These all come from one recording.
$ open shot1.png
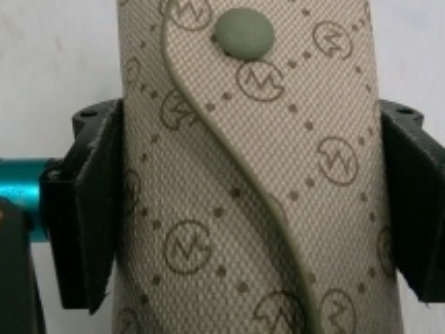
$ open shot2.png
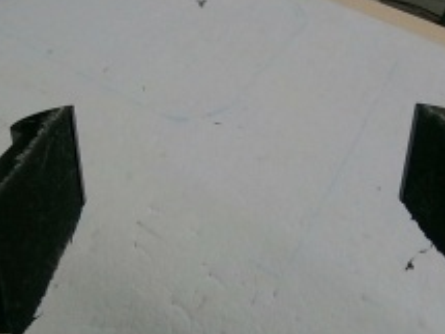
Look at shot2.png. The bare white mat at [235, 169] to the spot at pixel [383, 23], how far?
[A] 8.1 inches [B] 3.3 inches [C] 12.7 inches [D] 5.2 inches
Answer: A
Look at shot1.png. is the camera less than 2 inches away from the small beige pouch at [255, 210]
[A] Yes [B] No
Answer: B
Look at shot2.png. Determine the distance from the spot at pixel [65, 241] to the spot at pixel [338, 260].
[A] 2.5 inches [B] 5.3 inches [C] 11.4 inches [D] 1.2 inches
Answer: B
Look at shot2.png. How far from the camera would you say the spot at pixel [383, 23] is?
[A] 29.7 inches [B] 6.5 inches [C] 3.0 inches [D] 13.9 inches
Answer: D
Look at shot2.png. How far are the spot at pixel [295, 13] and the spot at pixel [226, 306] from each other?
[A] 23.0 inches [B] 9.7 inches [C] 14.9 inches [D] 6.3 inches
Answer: B
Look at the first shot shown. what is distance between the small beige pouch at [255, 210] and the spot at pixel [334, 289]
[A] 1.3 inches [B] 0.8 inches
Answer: B
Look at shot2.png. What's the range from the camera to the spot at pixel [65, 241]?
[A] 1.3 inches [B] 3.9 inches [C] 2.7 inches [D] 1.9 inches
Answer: B
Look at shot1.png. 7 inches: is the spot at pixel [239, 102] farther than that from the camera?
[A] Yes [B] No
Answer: B
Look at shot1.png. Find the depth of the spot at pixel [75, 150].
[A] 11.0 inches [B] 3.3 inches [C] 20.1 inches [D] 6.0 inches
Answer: B
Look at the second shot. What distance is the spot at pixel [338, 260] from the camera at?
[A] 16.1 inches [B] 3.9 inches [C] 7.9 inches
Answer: C
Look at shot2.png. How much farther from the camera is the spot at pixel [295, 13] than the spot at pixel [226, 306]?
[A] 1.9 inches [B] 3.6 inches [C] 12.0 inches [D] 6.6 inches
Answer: D
